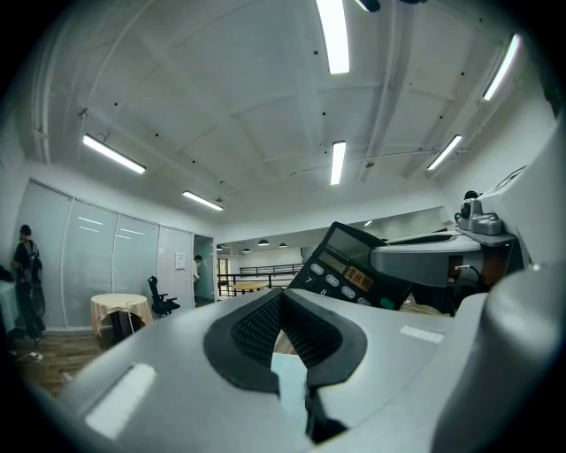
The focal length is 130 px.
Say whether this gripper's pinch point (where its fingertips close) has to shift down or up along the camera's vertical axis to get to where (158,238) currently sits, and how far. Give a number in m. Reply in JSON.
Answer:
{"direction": "down", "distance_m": 0.335}

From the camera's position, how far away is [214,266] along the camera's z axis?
169.34 inches

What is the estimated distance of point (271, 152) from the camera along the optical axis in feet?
9.258

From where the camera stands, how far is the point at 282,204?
428.9 centimetres

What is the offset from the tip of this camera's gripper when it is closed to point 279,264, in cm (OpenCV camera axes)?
(-14.6, 173.4, 551.3)

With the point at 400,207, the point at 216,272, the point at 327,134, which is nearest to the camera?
the point at 327,134

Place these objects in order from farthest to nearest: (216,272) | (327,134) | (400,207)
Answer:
(216,272)
(400,207)
(327,134)

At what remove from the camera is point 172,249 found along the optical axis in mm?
2948

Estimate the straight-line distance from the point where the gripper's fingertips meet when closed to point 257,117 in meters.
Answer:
2.697

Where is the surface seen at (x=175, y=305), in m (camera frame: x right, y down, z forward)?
(-2.337, 1.818, 2.173)

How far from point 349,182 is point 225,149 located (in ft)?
11.769

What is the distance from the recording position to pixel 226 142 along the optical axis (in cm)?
238.1

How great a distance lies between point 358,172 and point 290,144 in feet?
7.364

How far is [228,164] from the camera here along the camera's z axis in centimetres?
301.2

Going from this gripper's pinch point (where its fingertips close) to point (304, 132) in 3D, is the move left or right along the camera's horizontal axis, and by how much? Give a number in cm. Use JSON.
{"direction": "right", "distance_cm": 43.7}

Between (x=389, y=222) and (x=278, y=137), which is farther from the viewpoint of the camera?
(x=389, y=222)

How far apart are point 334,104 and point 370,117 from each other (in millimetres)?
779

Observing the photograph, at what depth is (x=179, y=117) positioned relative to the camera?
1.595 meters

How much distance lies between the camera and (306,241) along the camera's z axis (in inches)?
217.75

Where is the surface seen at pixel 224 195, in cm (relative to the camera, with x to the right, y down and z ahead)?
(-189.3, -88.3, 410.2)

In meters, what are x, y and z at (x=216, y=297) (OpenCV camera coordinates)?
(-2.336, 2.655, 4.077)

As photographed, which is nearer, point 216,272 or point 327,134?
point 327,134

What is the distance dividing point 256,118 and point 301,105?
0.793 m

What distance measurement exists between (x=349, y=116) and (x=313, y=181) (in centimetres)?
211.5

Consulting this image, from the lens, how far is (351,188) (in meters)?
3.778

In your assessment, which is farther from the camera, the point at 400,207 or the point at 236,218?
the point at 236,218

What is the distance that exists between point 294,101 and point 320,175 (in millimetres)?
2170
